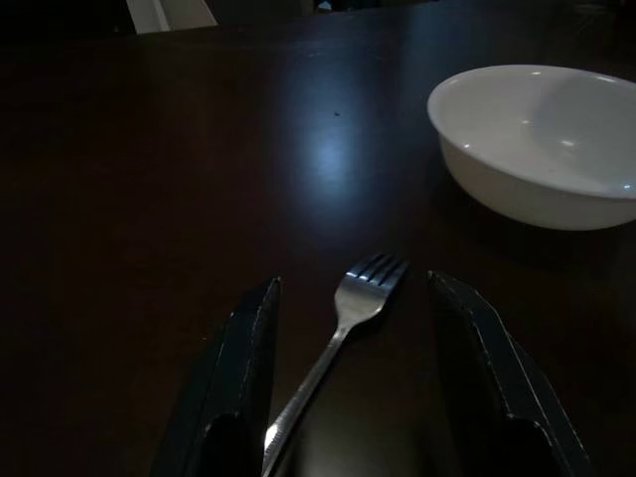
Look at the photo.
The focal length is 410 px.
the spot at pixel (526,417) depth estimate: 6.5 centimetres.
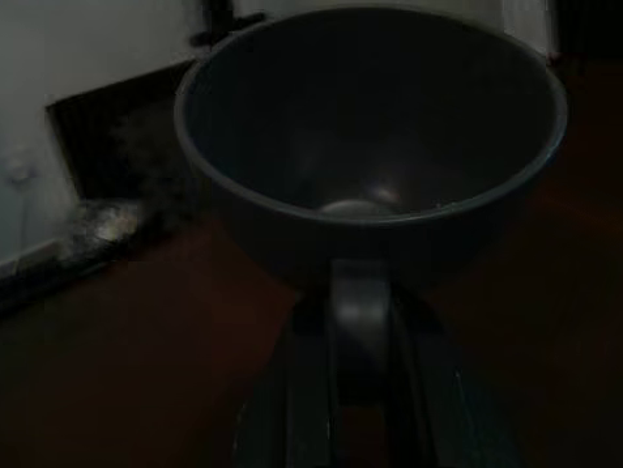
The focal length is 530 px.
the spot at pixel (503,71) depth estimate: 14.1 centimetres.
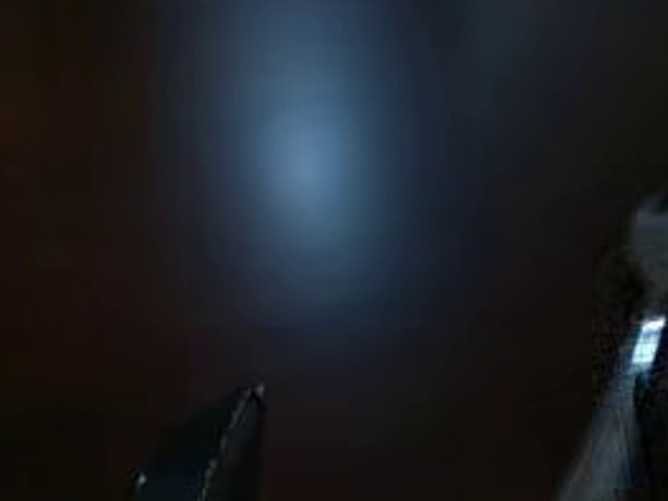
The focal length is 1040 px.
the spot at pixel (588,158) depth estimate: 32.0 centimetres.
